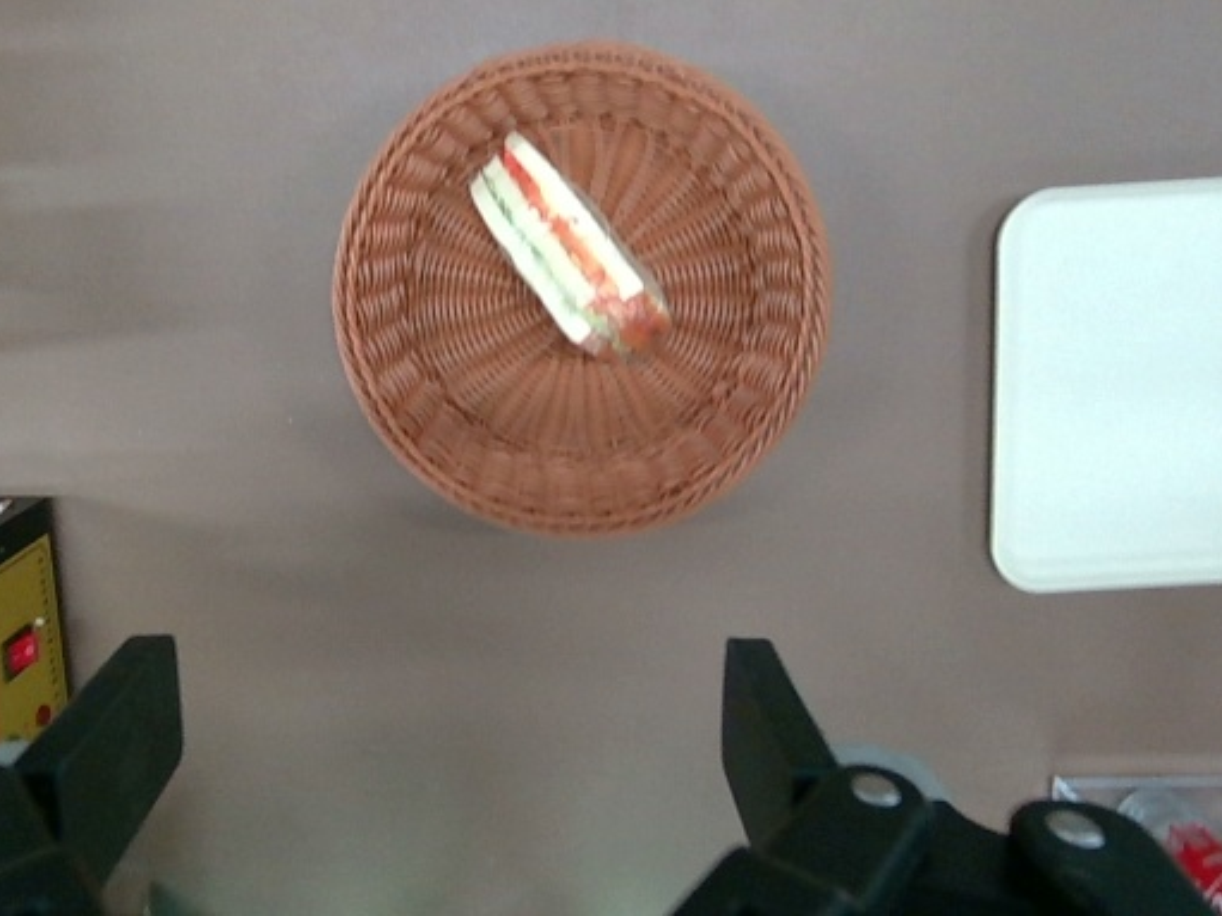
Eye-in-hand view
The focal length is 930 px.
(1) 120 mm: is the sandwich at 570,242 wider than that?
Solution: nope
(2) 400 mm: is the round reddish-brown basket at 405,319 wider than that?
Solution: nope
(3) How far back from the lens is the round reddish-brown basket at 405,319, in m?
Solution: Somewhere near 0.592 m.
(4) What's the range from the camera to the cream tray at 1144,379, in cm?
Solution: It's roughly 59.8 cm from the lens.
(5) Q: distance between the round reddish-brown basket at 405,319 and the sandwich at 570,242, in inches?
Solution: 5.6 in or so.
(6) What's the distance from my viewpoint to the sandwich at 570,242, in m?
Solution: Maybe 0.497 m.
